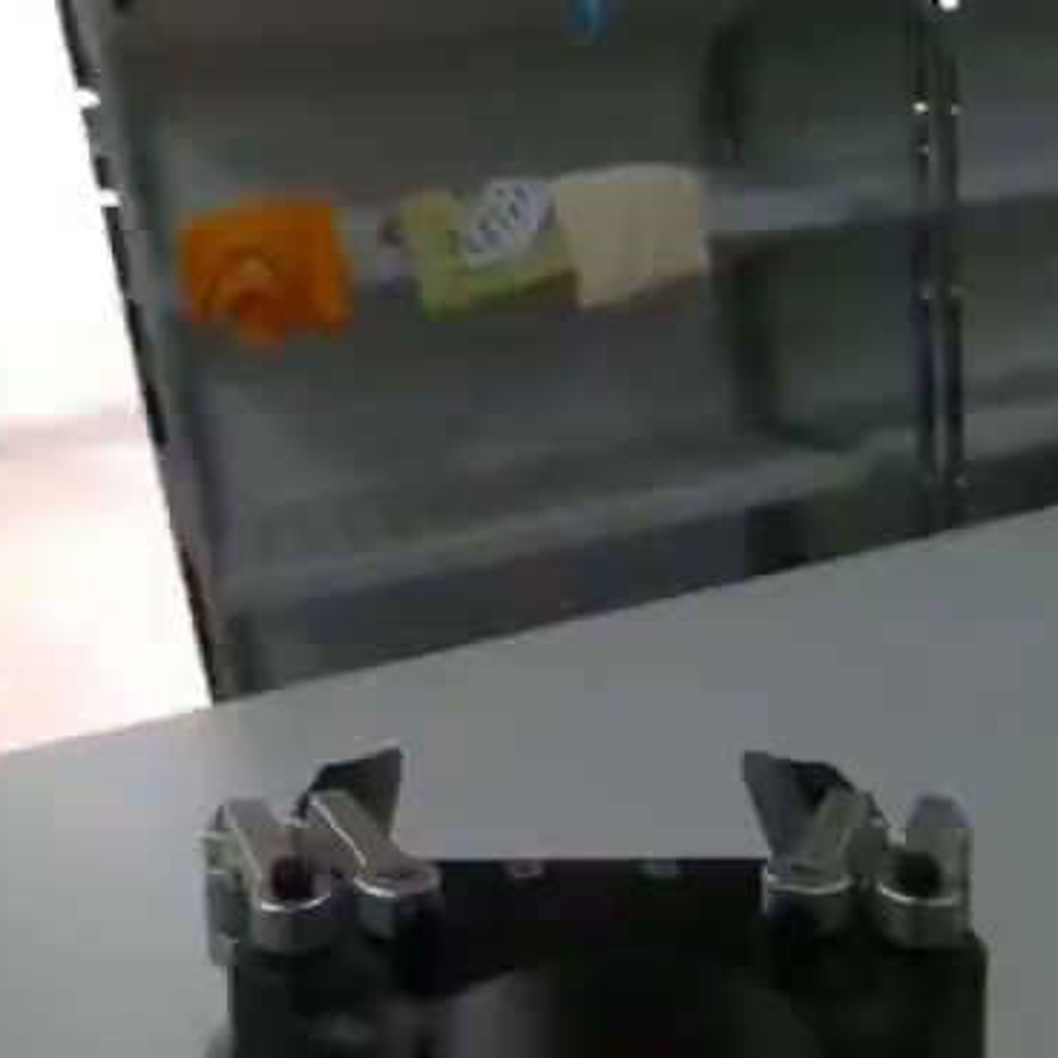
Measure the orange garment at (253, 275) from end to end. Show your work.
Actual size ≈ 18.1 cm
Edges: (182, 289), (343, 259)
Size in pixels = √((343 − 182)² + (289 − 259)²) = 164 px
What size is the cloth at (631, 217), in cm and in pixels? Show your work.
Actual size ≈ 15.4 cm
Edges: (621, 164), (646, 288)
Size in pixels = √((646 − 621)² + (288 − 164)²) = 126 px
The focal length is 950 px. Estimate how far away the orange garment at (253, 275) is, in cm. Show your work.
Depth = focal length × actual size / size in pixels = 950 × 18.1 / 164 = 104.8 cm
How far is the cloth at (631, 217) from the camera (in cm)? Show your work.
Depth = focal length × actual size / size in pixels = 950 × 15.4 / 126 = 116.1 cm
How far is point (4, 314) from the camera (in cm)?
154.4
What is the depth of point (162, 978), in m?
0.369
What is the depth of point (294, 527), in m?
1.327
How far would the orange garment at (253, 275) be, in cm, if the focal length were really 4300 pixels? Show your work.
Depth = focal length × actual size / size in pixels = 4300 × 18.1 / 164 = 474.6 cm
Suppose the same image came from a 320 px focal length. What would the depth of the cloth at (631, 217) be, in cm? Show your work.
Depth = focal length × actual size / size in pixels = 320 × 15.4 / 126 = 39.1 cm
